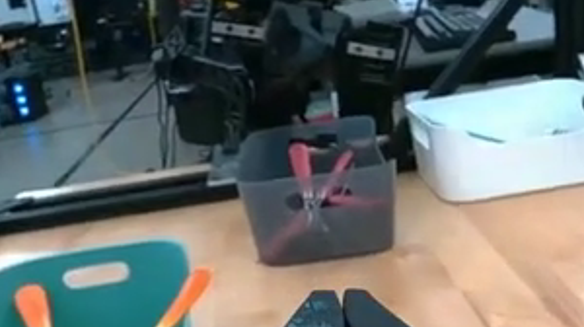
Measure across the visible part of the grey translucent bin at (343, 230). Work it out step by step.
Physical span ≈ 13.2 cm
Edge pixels: (244, 202), (395, 180)
Span in the image = √((395 − 244)² + (202 − 180)²) = 153 px
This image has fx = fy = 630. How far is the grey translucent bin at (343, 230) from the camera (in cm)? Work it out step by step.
Distance = focal length × physical span ÷ span in the image = 630 × 13.2 ÷ 153 = 54.4 cm
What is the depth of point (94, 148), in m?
3.66
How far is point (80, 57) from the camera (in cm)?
436.9
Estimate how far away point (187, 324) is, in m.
0.40
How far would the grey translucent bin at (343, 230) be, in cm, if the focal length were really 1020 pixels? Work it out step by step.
Distance = focal length × physical span ÷ span in the image = 1020 × 13.2 ÷ 153 = 88.0 cm
